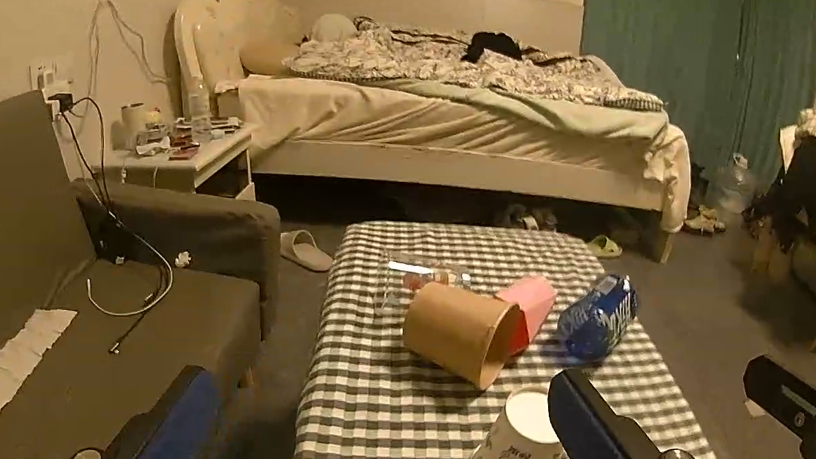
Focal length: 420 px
- In the real world, how wide is the brown paper tub?
- It measures about 7.2 centimetres.
